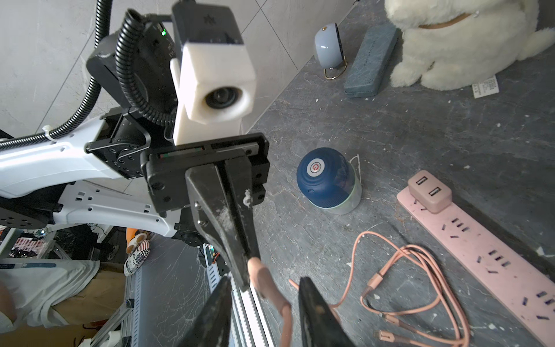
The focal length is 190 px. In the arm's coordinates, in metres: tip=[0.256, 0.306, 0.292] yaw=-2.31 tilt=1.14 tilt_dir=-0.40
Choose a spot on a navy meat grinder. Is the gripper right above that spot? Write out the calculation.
Navy meat grinder: at (325, 180)
Where the gripper would land: (377, 301)
Offset right in the image ≈ -0.013 m
Offset up in the image ≈ 0.139 m
Image right, in the arm's axes = (cos(yaw), sin(yaw)) = (cos(-2.31), sin(-2.31)) = (-0.674, -0.739)
Image up, in the arm's axes = (-sin(yaw), cos(yaw)) = (0.739, -0.674)
Move = offset right · image right + offset up · image up = -0.013 · (-0.674, -0.739) + 0.139 · (0.739, -0.674) = (0.111, -0.084) m
New position = tip + move = (0.256, 0.306) + (0.111, -0.084) = (0.367, 0.222) m
Length of the move = √(0.111² + (-0.084)²) = 0.139 m
Lined up (within 0.02 m)? 0.139 ≥ 0.02, so no
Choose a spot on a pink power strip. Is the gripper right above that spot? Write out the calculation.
Pink power strip: at (480, 249)
Where the gripper would land: (377, 301)
Offset right in the image ≈ 0.128 m
Offset up in the image ≈ 0.048 m
Image right, in the arm's axes = (cos(yaw), sin(yaw)) = (cos(-2.31), sin(-2.31)) = (-0.674, -0.739)
Image up, in the arm's axes = (-sin(yaw), cos(yaw)) = (0.739, -0.674)
Move = offset right · image right + offset up · image up = 0.128 · (-0.674, -0.739) + 0.048 · (0.739, -0.674) = (-0.051, -0.127) m
New position = tip + move = (0.256, 0.306) + (-0.051, -0.127) = (0.205, 0.179) m
Length of the move = √((-0.051)² + (-0.127)²) = 0.137 m
Lined up (within 0.02 m)? 0.137 ≥ 0.02, so no
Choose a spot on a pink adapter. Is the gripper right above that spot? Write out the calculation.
Pink adapter: at (429, 192)
Where the gripper would land: (377, 301)
Offset right in the image ≈ 0.100 m
Offset up in the image ≈ 0.105 m
Image right, in the arm's axes = (cos(yaw), sin(yaw)) = (cos(-2.31), sin(-2.31)) = (-0.674, -0.739)
Image up, in the arm's axes = (-sin(yaw), cos(yaw)) = (0.739, -0.674)
Move = offset right · image right + offset up · image up = 0.100 · (-0.674, -0.739) + 0.105 · (0.739, -0.674) = (0.010, -0.145) m
New position = tip + move = (0.256, 0.306) + (0.010, -0.145) = (0.266, 0.161) m
Length of the move = √(0.010² + (-0.145)²) = 0.145 m
Lined up (within 0.02 m)? 0.145 ≥ 0.02, so no
